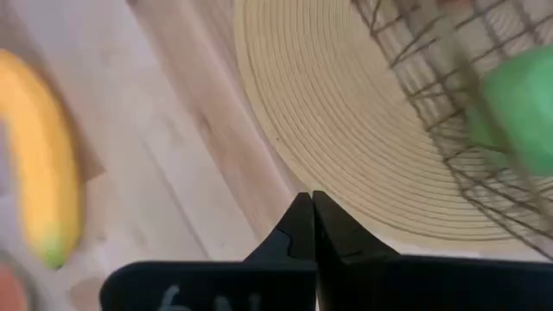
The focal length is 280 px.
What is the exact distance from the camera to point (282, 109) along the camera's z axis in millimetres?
232

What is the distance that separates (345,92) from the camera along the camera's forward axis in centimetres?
22.7

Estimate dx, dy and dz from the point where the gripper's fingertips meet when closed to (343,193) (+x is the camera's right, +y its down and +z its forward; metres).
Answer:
(0.042, 0.011, 0.123)

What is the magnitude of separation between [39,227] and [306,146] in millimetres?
221

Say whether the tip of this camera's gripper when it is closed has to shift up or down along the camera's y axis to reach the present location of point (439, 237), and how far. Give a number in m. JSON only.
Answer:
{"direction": "down", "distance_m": 0.047}

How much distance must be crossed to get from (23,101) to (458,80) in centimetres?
34.4

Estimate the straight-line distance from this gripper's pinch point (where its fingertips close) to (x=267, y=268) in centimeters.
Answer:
7.5

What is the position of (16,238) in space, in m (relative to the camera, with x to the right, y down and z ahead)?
(-0.250, 0.077, 0.262)

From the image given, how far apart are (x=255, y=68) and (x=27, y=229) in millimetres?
220

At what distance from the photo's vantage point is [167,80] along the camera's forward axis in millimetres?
241

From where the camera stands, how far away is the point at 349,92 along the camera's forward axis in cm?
22.7

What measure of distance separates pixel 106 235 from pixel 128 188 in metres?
0.05

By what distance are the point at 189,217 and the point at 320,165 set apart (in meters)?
0.12

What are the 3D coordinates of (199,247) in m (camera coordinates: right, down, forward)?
(-0.072, 0.080, 0.248)

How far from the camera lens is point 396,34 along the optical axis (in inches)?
8.75

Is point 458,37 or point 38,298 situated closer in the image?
point 458,37

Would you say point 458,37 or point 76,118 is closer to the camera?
point 458,37

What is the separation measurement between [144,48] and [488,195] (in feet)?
1.03

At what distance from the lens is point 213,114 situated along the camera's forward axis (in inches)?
9.36

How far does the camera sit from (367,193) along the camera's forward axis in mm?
231

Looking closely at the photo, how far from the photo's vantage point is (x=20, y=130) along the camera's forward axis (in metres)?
0.21

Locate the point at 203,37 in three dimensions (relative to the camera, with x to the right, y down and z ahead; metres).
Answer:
(-0.065, -0.101, 0.234)

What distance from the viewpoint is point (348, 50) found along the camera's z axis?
22.5 cm

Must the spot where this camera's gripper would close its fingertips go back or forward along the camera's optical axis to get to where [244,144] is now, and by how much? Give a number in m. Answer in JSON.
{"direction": "forward", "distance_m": 0.128}
